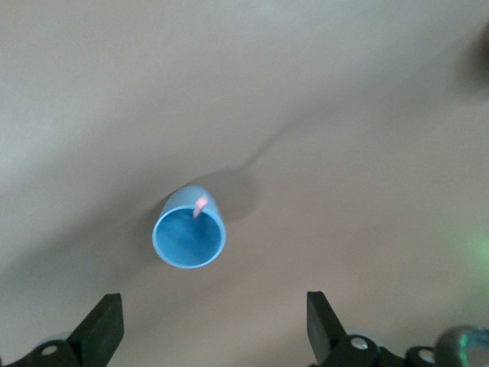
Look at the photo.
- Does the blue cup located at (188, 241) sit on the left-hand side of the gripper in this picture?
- yes
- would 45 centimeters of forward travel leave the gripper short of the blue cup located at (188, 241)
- no
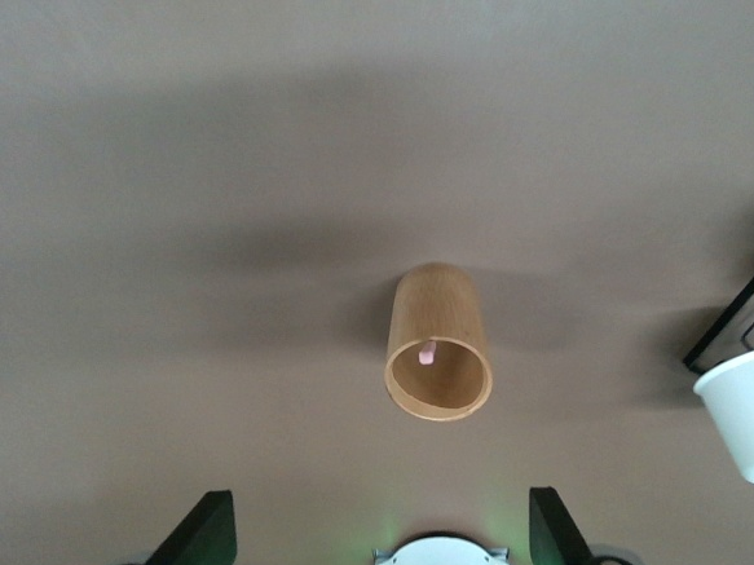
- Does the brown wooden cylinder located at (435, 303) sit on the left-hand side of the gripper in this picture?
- no
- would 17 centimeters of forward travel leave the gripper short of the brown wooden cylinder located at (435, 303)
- yes
